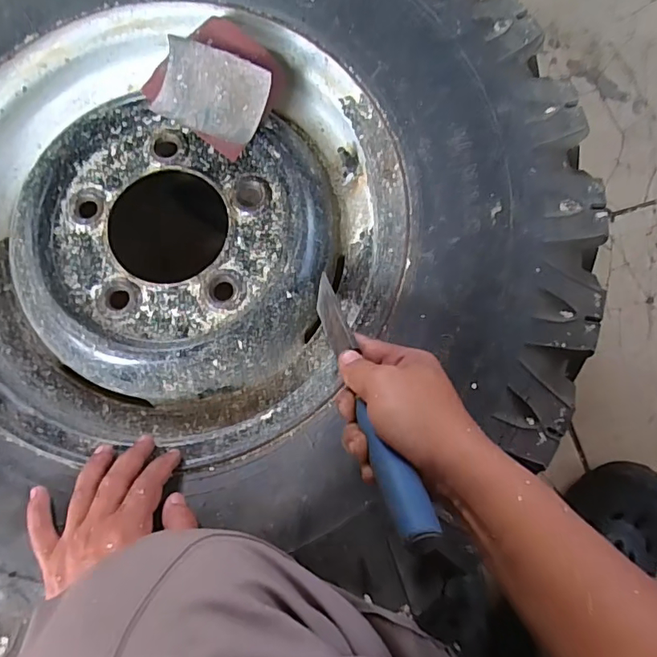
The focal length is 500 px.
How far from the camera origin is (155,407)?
46.5cm

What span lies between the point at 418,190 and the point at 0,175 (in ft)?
1.361

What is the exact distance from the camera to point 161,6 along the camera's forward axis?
1.607 feet

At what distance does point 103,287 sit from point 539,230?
0.390 metres

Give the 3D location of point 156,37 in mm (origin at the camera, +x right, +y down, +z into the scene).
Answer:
(-172, -291, 497)

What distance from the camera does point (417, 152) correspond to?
443mm

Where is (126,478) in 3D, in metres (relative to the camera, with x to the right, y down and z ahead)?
(-0.153, 0.113, 0.376)

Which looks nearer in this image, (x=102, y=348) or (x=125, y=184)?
(x=102, y=348)

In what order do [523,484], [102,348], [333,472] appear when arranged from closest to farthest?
[523,484] < [333,472] < [102,348]

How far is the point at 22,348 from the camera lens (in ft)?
1.556

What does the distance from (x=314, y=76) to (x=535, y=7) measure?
42.3 centimetres

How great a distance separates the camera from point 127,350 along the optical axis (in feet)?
1.421

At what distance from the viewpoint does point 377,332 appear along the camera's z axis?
426 millimetres

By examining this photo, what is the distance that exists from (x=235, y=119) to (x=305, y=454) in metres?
0.309

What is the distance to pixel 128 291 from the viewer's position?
460 millimetres

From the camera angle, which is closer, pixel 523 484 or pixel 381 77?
pixel 523 484

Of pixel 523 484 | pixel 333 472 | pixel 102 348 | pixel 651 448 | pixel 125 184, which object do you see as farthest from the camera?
pixel 651 448

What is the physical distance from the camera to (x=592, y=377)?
587 millimetres

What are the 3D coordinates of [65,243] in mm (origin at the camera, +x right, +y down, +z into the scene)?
(-250, -81, 472)

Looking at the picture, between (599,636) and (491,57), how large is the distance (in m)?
0.440

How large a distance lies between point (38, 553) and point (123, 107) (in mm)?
394

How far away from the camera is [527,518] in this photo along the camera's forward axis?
0.257 m

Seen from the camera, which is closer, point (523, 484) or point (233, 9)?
point (523, 484)
